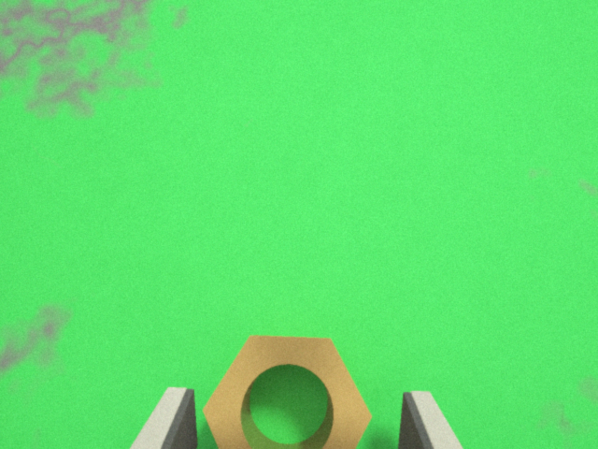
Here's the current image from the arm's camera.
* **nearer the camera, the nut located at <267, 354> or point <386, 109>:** the nut located at <267, 354>
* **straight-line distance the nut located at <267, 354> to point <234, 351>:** 2.4 cm
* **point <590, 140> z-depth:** 14.6 cm
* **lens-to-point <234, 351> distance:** 12.5 cm
